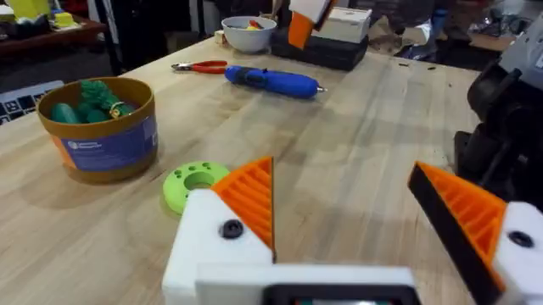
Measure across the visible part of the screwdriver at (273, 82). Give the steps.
True size ≈ 4.3 cm
Edge pixels: (272, 92), (276, 71)
Size in the image = √((276 − 272)² + (92 − 71)²) = 21 px
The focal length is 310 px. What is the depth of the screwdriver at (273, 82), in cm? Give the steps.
Distance from the camera = focal length × true size ÷ size in the image = 310 × 4.3 ÷ 21 = 63.5 cm
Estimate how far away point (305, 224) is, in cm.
37.0
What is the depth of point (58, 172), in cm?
42.9
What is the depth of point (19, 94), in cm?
129.4
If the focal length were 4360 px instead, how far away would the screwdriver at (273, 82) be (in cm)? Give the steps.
Distance from the camera = focal length × true size ÷ size in the image = 4360 × 4.3 ÷ 21 = 892.8 cm
